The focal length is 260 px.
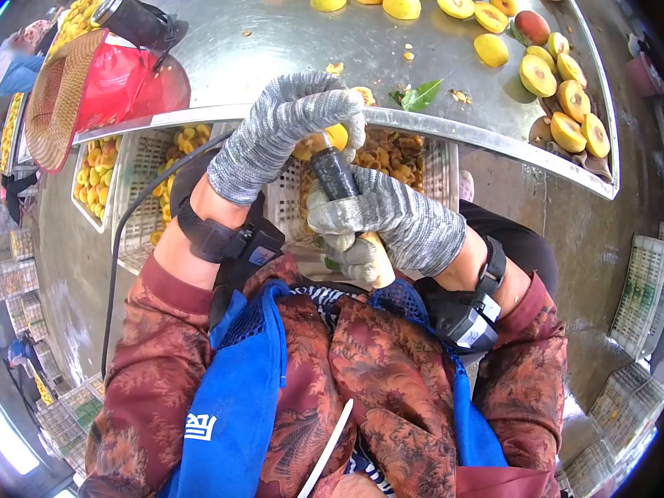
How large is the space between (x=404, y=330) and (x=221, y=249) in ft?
0.603

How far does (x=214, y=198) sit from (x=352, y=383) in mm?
185

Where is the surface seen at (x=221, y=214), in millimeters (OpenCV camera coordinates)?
(-88, -27, 189)

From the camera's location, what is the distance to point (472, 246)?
18.9 cm

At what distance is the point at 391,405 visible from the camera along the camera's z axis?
0.550ft

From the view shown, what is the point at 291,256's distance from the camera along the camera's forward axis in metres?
0.394

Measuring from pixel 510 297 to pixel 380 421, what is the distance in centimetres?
15.5

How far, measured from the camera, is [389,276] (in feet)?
0.653

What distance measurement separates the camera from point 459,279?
20.5 cm

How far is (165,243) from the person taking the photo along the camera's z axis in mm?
189

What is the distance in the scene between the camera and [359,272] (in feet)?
0.592

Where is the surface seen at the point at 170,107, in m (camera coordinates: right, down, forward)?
(-0.281, -0.247, 0.331)

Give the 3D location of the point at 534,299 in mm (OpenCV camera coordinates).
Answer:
(193, 50, 183)

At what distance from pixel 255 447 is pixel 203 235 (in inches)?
6.34

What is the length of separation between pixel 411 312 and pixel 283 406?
0.222 metres

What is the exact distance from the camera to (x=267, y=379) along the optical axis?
0.486 feet

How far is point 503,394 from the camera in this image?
165mm
